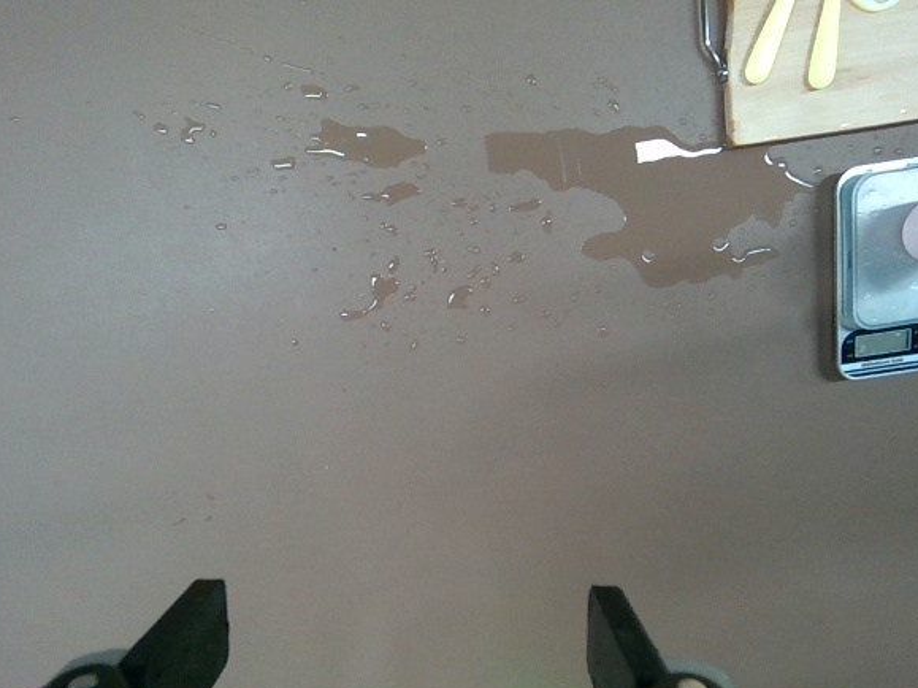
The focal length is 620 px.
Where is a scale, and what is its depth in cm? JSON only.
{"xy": [891, 294], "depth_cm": 56.9}
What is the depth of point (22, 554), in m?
0.65
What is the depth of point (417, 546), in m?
0.66
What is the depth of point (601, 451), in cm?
63.8
